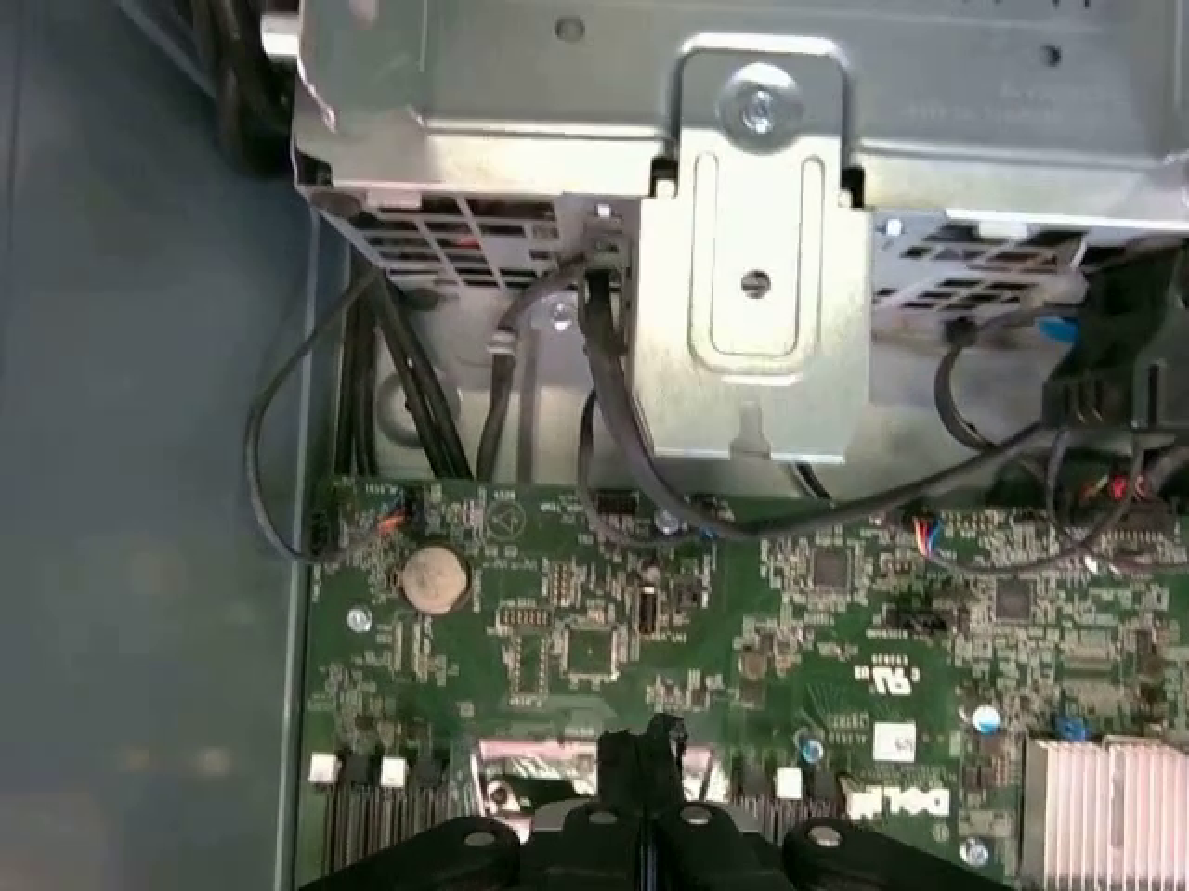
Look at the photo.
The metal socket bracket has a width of 4.8 cm.
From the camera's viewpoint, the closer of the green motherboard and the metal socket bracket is the metal socket bracket.
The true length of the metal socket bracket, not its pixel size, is 8.6 cm.
